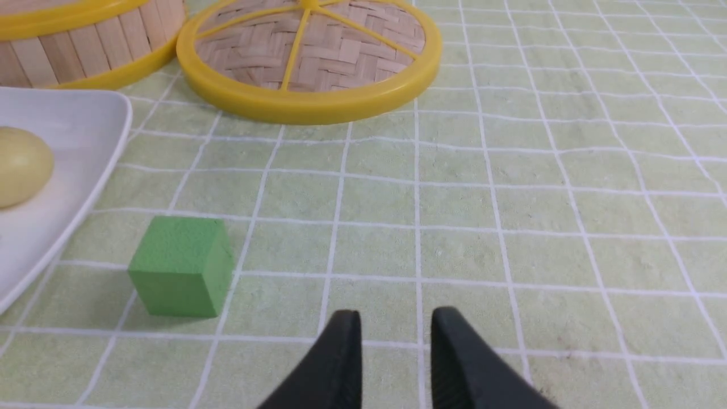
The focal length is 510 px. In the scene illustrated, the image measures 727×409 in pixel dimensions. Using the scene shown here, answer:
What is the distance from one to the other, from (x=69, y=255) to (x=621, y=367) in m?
0.289

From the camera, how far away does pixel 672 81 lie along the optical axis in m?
0.432

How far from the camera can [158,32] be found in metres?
0.420

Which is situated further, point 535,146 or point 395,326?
point 535,146

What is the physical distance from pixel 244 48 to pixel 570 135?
258 millimetres

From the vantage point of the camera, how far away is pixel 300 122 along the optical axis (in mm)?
375

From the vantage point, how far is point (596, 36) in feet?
1.604

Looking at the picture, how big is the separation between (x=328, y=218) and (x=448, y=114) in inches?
5.56

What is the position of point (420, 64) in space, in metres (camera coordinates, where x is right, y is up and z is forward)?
(0.037, 0.119, 0.410)

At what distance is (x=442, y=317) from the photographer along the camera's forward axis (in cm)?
10.9

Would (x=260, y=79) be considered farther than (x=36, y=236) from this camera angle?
Yes

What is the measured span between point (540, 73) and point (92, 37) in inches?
13.81

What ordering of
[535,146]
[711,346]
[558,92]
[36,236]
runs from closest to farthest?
[711,346] < [36,236] < [535,146] < [558,92]

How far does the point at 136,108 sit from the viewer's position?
38.8cm

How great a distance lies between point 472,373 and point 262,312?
0.627ft

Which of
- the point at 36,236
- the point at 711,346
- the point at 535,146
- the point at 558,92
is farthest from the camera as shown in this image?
the point at 558,92

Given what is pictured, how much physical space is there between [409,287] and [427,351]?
39 mm

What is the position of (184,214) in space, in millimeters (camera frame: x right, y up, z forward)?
(-112, 0, 307)

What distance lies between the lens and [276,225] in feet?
0.996

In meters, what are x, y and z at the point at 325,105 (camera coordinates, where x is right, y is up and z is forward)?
(-0.035, 0.078, 0.369)

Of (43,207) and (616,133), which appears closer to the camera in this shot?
(43,207)

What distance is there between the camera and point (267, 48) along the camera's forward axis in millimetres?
403

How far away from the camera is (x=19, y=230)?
0.288m
